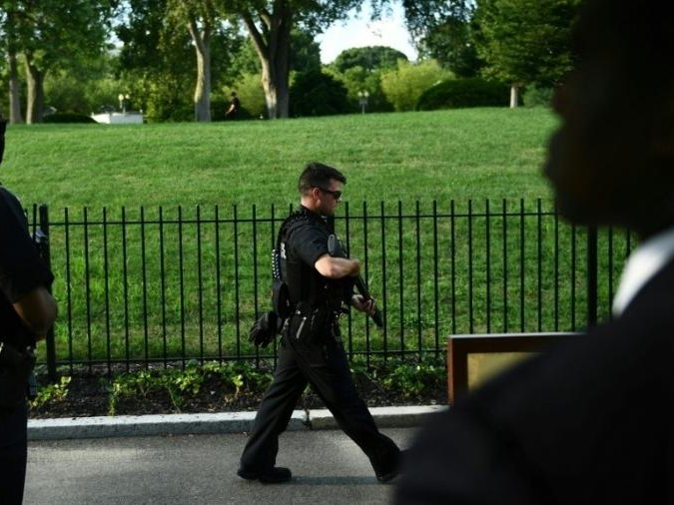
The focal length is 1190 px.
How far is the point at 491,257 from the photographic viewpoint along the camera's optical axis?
1275 centimetres

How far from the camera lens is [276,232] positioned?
13442 mm

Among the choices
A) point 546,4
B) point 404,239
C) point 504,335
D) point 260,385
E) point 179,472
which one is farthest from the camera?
point 546,4

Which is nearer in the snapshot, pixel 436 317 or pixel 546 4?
pixel 436 317

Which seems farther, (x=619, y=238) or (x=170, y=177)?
(x=170, y=177)

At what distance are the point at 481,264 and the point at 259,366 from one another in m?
3.81

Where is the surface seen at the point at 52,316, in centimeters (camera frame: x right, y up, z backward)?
(-102, -23, -425)

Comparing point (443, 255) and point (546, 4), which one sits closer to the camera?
point (443, 255)

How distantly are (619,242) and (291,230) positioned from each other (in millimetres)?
7067

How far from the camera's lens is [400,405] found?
334 inches

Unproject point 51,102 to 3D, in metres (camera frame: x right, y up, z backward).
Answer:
(-16.90, 8.89, -70.10)

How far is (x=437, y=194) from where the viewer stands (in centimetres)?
1559

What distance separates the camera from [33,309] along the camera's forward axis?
13.6 feet

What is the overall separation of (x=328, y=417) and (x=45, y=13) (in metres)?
28.8

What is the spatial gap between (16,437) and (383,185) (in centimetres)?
1237

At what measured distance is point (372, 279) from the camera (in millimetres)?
11822

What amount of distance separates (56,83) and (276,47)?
30857 millimetres

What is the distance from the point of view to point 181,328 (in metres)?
10.0

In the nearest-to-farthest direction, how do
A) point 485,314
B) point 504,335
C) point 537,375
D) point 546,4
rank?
point 537,375 < point 504,335 < point 485,314 < point 546,4

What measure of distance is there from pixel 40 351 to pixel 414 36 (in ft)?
103

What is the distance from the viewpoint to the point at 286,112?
40.6 m

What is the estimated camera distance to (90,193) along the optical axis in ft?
53.1

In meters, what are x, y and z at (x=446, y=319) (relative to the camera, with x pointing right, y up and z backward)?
(1.00, -0.61, -10.85)
